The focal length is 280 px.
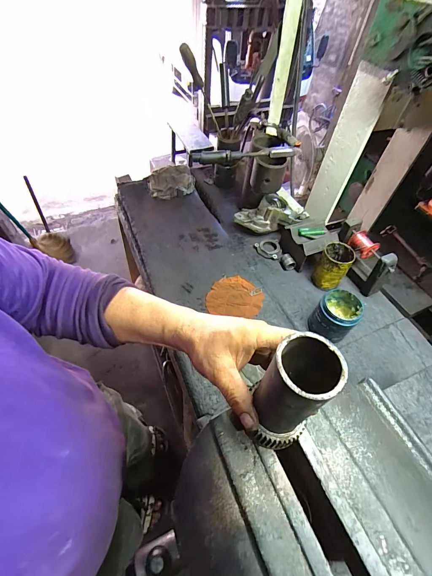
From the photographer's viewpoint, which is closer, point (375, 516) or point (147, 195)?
point (375, 516)

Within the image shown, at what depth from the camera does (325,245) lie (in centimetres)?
72.5

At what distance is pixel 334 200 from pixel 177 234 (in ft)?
1.900

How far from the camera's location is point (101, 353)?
4.572 ft

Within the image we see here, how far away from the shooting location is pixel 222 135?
0.890 meters

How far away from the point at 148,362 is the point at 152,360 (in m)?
0.025

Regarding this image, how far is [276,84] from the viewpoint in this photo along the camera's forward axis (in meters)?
0.822

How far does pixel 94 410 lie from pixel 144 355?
108.0cm

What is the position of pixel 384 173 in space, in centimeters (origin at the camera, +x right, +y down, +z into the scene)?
(65.9, -45.0, 107.7)

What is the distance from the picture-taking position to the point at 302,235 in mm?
768

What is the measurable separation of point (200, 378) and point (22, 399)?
394 mm

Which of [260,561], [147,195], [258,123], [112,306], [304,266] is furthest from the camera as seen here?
[147,195]

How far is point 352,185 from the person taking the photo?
2.048 meters

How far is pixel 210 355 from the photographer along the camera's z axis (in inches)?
10.99

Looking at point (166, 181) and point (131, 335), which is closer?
point (131, 335)

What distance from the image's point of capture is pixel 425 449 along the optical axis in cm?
36.2

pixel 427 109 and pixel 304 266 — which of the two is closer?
pixel 304 266

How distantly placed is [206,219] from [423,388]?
2.360 ft

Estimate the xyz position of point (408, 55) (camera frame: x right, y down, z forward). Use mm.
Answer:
(433, -524, 619)

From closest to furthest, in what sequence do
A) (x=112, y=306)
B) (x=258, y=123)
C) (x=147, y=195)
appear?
1. (x=112, y=306)
2. (x=258, y=123)
3. (x=147, y=195)

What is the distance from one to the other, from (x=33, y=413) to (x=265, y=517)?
22.6 centimetres

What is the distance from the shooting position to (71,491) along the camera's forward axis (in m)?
0.264

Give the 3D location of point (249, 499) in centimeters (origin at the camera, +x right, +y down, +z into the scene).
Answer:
(3.2, 19.7, 25.7)
